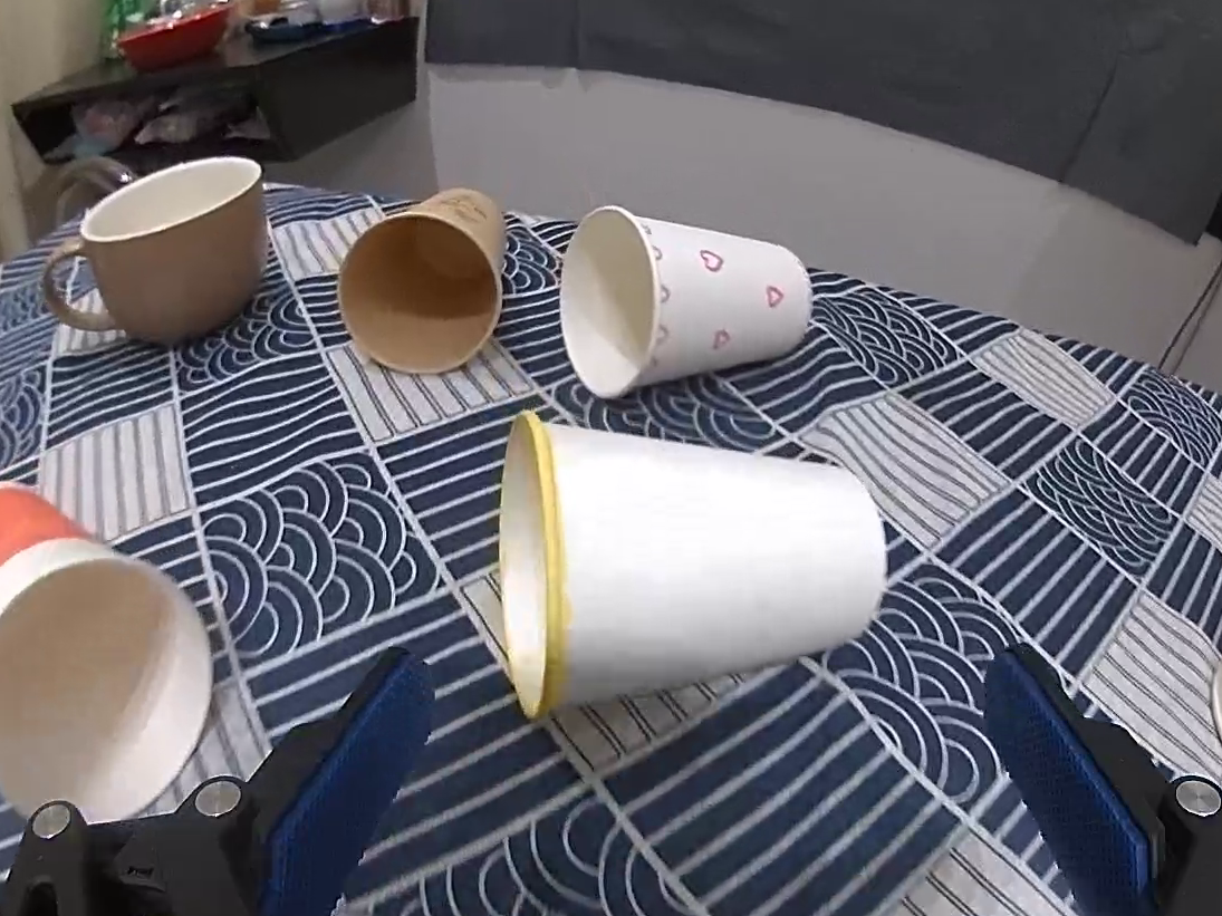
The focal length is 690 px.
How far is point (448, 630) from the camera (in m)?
0.186
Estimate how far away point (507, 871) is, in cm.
13.8
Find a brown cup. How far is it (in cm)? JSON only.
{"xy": [424, 275], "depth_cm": 27.9}
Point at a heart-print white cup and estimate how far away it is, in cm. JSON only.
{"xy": [654, 300], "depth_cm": 23.2}
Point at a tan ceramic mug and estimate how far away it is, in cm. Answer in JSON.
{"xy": [176, 244], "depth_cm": 22.0}
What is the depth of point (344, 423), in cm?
24.0
